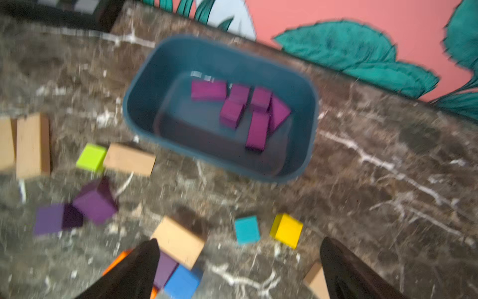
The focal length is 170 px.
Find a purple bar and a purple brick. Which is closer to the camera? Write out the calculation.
Purple bar: pixel (259, 122), depth ≈ 26.9 cm
Purple brick: pixel (57, 217), depth ≈ 19.7 cm
Comparison: 19.7 < 26.9
Closer: purple brick
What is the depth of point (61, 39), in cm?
31.0
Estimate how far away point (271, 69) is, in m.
0.252
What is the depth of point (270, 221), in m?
0.244
